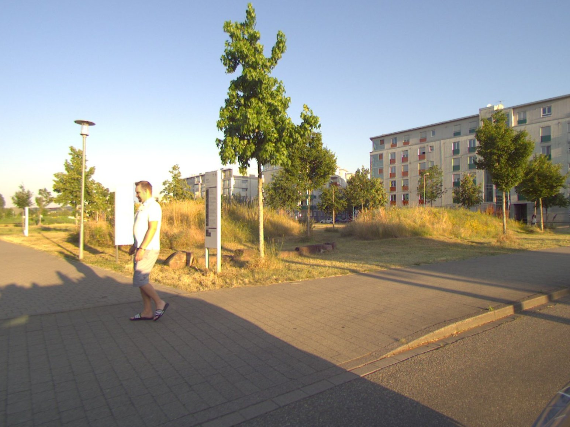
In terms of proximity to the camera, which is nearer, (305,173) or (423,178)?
(305,173)

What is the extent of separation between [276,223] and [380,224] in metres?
7.62

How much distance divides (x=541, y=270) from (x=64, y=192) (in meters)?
29.3

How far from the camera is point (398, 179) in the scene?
2962 inches

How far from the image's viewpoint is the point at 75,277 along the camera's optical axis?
727cm

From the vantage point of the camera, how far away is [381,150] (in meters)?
78.4

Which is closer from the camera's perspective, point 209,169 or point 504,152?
point 209,169

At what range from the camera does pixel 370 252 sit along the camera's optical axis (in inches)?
480

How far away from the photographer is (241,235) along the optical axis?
15.4 metres

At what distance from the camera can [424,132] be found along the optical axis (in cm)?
7152

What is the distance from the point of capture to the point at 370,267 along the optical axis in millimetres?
8655

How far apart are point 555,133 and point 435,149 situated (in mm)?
18513

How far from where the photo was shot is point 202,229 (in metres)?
14.8

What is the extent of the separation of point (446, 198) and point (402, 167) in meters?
11.6

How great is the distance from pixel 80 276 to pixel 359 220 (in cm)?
1611

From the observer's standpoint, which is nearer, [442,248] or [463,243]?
[442,248]

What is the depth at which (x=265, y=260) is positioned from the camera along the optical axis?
8660 mm

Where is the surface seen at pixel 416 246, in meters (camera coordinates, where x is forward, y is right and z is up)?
(14.41, 5.13, -1.22)

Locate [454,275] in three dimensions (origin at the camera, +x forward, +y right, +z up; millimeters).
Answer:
(7887, 3605, -1270)

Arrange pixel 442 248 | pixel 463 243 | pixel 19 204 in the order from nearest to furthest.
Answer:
pixel 442 248 < pixel 463 243 < pixel 19 204

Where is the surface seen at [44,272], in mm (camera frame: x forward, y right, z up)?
(7987, -5335, -1252)

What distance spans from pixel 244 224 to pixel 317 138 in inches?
235

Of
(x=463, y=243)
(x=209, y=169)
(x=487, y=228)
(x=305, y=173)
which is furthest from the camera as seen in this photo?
(x=487, y=228)
